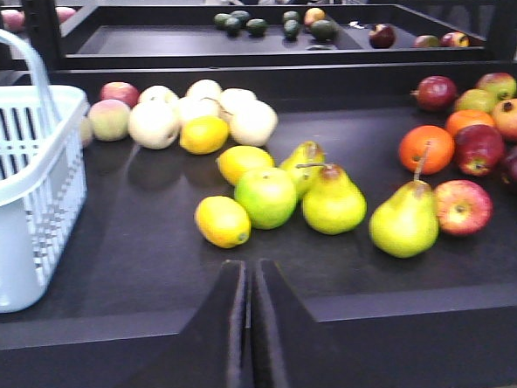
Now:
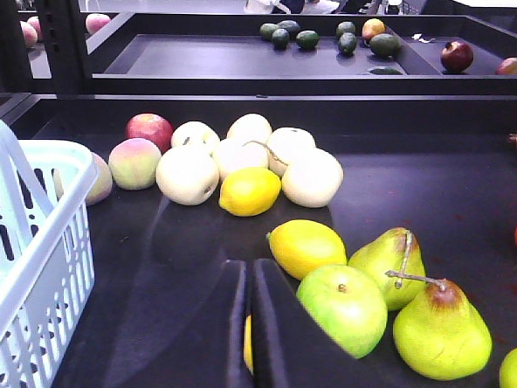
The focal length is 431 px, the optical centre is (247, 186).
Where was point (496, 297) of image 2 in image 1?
[382, 193]
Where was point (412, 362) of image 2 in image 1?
[312, 221]
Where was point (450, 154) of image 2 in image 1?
[366, 109]
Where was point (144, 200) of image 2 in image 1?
[119, 148]
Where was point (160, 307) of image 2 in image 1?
[137, 209]
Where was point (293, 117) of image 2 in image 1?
[242, 84]
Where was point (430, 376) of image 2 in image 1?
[325, 231]
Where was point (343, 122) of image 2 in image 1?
[282, 88]
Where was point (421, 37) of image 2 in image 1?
[357, 24]
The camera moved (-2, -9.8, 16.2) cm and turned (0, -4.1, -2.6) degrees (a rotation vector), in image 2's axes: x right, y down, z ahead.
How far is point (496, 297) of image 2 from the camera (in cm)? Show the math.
Same point in image 1: (382, 193)
Lens distortion: small
Corrected for the turn = (382, 193) rotated by (0, 4.1, 2.6) degrees = (416, 200)
Parallax in y = 200 - 297 = -97 px
Pixels from centre = 200 - 186 = 14 px
Depth = (focal length × move down - pixels from centre × move ahead) / parallax = (431 × (-9.8) - 14 × 16.2) / (-97) = (-4223.8 - 226.8) / (-97) = -4450.6 / (-97) = 45.9 cm
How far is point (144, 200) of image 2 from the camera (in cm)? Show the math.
Same point in image 1: (119, 148)
Lens distortion: small
Corrected for the turn = (119, 148) rotated by (0, 4.1, 2.6) degrees = (154, 144)
Parallax in y = 144 - 200 = -56 px
Pixels from centre = 144 - 186 = -42 px
Depth = (focal length × move down - pixels from centre × move ahead) / parallax = (431 × (-9.8) - (-42) × 16.2) / (-56) = (-4223.8 - (-680.4)) / (-56) = -3543.4 / (-56) = 63.3 cm
